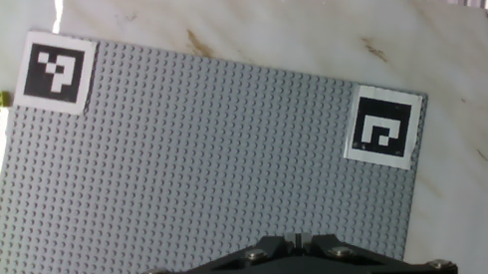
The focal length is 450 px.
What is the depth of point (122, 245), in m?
0.419
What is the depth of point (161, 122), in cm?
42.3
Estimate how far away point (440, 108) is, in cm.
42.7
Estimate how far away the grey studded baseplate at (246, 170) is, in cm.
42.0
